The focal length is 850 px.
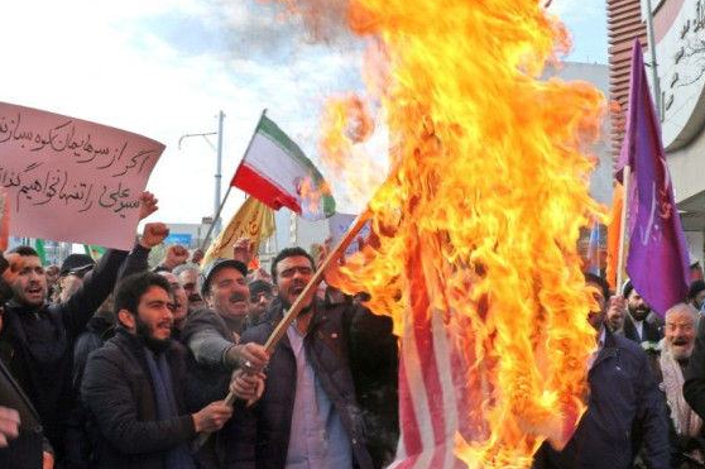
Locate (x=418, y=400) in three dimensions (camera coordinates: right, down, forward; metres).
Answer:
(0.27, 0.67, 3.42)

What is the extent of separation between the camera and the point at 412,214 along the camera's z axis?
3504 millimetres

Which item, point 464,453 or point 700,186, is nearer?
point 464,453

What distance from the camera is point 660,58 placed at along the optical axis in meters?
29.9

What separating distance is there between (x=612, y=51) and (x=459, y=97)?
31191 millimetres

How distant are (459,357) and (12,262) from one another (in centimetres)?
272

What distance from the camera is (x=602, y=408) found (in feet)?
14.6

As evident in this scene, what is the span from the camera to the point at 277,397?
166 inches

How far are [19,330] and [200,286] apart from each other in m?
2.42

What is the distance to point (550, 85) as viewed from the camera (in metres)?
3.58

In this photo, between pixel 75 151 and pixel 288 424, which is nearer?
pixel 288 424

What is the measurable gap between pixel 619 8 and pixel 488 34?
30.6 metres

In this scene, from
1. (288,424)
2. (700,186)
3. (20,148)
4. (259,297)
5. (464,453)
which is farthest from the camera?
(700,186)

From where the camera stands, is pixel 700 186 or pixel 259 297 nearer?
pixel 259 297

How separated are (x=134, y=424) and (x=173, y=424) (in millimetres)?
184

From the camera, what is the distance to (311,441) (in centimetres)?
418

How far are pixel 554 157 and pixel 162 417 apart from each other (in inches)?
89.8

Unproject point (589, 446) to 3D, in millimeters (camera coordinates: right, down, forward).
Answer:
(1228, 1101, 4359)

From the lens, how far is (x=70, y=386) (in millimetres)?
4754

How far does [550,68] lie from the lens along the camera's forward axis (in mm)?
3630

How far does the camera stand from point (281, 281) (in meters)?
4.40

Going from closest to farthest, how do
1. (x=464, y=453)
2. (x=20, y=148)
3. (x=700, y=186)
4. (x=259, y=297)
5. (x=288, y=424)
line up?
(x=464, y=453)
(x=288, y=424)
(x=20, y=148)
(x=259, y=297)
(x=700, y=186)

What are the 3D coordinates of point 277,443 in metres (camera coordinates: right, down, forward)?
(-0.37, 1.02, 4.16)
